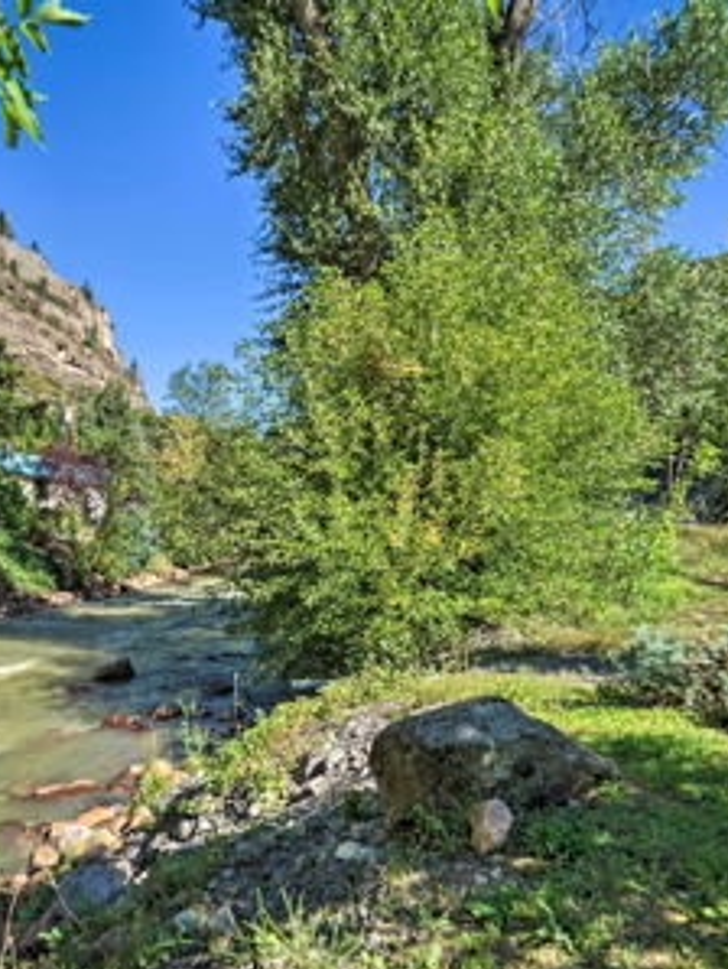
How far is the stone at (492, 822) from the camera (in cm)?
344.8
